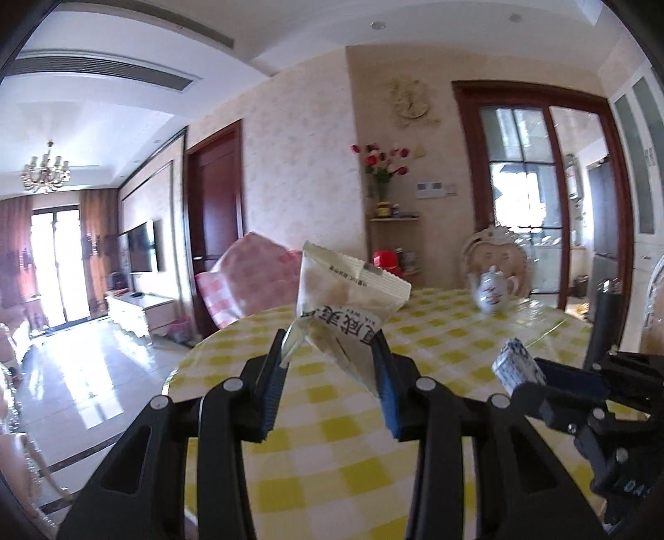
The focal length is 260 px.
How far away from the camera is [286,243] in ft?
6.105

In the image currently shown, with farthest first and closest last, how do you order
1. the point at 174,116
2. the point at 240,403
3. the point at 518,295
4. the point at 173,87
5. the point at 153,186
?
the point at 153,186
the point at 174,116
the point at 173,87
the point at 518,295
the point at 240,403

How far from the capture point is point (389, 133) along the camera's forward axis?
5.570ft

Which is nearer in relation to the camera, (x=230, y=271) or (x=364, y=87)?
(x=230, y=271)

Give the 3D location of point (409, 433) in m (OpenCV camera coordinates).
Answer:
(0.023, 0.048, 0.063)

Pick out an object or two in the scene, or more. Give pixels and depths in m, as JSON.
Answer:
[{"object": "yellow checked table", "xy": [332, 436], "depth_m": 0.345}, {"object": "cream snack packet", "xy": [345, 295], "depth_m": 0.111}, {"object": "white floral teapot", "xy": [492, 293], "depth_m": 0.782}]

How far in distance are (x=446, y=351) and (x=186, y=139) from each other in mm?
3149

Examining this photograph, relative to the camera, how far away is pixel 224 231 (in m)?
2.292

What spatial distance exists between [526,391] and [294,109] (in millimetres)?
2067

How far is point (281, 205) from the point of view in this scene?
1.827m

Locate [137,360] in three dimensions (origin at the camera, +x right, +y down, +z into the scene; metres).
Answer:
(-2.094, 0.941, 2.077)

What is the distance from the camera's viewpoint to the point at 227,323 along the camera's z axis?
4.382ft

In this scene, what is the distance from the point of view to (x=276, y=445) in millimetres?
325

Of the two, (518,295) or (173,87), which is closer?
(518,295)

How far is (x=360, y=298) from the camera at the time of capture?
0.365ft

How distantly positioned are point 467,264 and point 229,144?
229.0cm

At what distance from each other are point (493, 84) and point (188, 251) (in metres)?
3.287

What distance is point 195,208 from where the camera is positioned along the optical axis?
2438mm
